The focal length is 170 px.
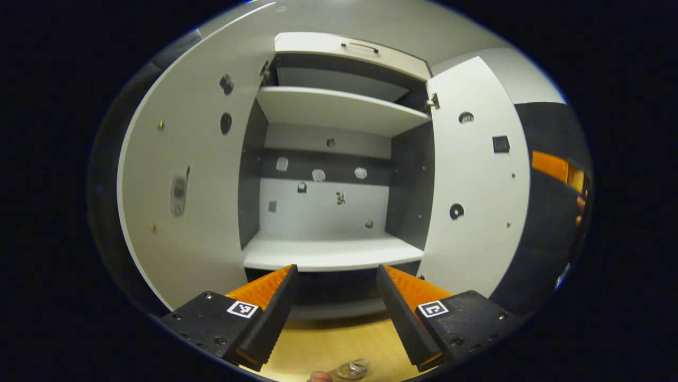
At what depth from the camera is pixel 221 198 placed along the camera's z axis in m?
0.213

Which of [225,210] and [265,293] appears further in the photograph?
[225,210]

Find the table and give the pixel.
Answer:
(328, 345)

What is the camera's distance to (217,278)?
0.169m

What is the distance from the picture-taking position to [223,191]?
8.66 inches

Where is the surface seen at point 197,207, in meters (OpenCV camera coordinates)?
(-0.162, 0.019, 0.145)

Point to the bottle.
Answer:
(354, 367)

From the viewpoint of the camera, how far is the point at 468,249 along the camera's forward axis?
0.824ft

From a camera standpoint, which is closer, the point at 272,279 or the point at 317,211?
the point at 272,279

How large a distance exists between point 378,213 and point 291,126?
48.9cm

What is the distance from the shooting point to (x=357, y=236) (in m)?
0.572

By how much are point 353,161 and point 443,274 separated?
19.50 inches

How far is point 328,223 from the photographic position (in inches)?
23.63

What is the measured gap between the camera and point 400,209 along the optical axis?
21.56 inches

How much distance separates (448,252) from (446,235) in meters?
0.047

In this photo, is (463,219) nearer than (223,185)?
No

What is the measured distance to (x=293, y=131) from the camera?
545mm

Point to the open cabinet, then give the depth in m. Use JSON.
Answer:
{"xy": [333, 158], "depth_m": 0.583}

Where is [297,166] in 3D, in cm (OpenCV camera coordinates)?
(-13.7, -10.5, 56.0)

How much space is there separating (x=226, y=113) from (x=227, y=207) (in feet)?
0.550
